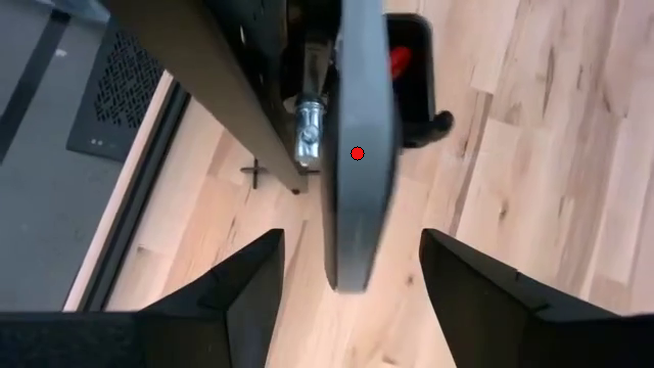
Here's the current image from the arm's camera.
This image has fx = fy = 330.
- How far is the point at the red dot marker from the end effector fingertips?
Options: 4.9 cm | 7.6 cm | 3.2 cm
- 4.9 cm
